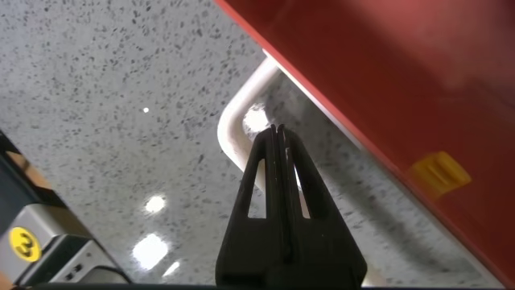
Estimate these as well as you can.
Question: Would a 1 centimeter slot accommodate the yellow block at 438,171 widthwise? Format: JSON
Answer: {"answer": false}

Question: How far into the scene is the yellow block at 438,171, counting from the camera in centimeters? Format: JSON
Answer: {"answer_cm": 13.3}

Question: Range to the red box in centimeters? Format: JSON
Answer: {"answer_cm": 12.7}

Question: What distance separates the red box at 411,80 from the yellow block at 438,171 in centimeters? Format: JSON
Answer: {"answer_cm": 4.9}

